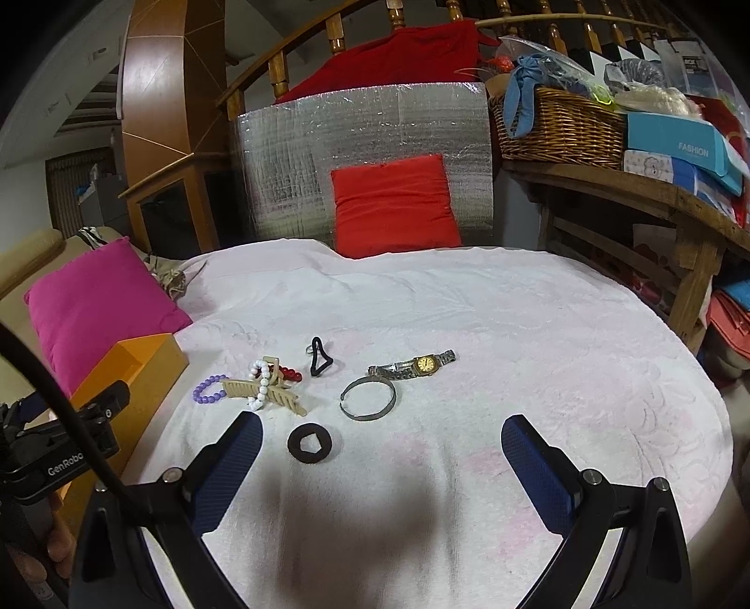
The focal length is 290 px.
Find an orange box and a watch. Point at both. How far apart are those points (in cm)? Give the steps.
Orange box: at (149, 362), depth ≈ 31.7 cm
Watch: at (425, 364), depth ≈ 33.4 cm
Gap in the image plane ≈ 38.6 cm
Depth gap = 33.4 − 31.7 = 1.7 cm
Straight-line distance = √(gap in the image plane² + depth gap²) = √(38.6² + 1.7²) = 38.6 cm
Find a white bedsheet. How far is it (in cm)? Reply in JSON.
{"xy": [417, 512], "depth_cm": 19.3}
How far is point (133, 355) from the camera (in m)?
0.415
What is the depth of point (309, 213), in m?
1.070
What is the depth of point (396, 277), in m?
0.589
